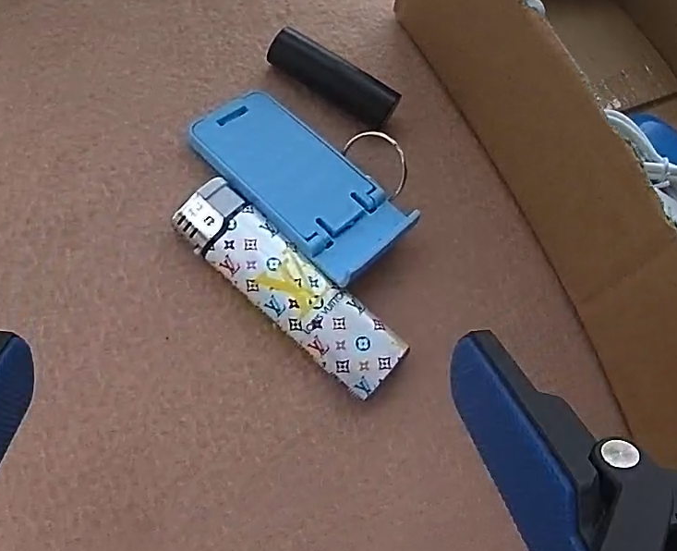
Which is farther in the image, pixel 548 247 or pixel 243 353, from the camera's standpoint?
pixel 548 247

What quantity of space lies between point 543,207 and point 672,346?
0.225 ft

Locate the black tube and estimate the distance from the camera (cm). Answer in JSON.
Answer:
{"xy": [333, 75], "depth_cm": 19.5}

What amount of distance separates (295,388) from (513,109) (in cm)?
11.9

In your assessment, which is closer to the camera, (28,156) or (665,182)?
(28,156)

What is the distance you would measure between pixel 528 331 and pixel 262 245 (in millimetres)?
97

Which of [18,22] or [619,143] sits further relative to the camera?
[18,22]

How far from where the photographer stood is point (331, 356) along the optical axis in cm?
16.2

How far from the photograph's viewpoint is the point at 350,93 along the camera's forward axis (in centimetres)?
19.6

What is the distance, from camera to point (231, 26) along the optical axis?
0.209 meters

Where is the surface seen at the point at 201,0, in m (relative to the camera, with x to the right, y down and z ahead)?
(-0.055, -0.113, 0.211)

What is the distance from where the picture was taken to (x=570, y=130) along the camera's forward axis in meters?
0.166

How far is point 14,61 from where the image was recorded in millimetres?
179

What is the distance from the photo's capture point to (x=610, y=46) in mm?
263

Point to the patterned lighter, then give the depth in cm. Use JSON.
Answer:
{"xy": [288, 293], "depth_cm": 16.3}

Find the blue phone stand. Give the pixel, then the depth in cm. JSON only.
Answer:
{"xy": [296, 180], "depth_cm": 17.9}

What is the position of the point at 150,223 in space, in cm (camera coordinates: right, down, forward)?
(-5.9, -1.6, 17.1)

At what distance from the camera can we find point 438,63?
8.54 inches

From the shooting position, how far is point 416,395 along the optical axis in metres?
0.173

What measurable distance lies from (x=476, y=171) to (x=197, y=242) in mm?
109
